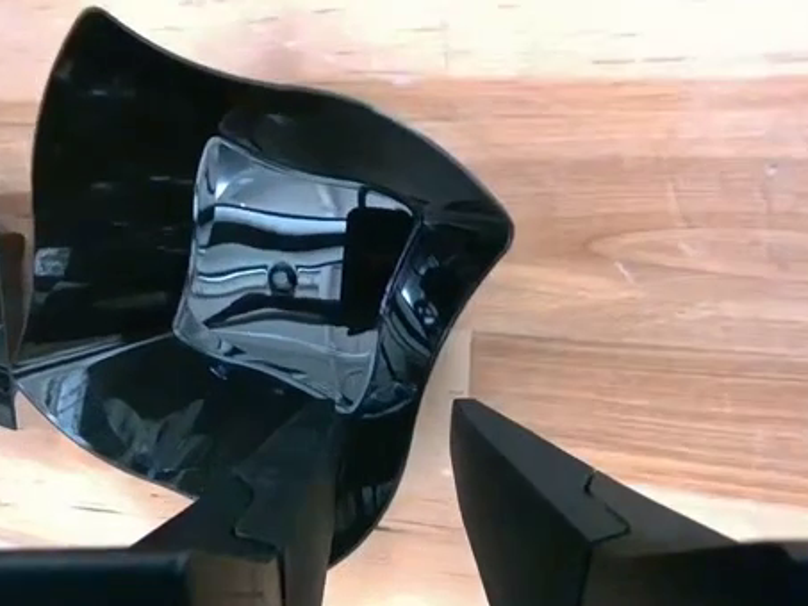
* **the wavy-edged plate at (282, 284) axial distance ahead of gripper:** 2 cm
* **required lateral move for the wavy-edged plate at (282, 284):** left
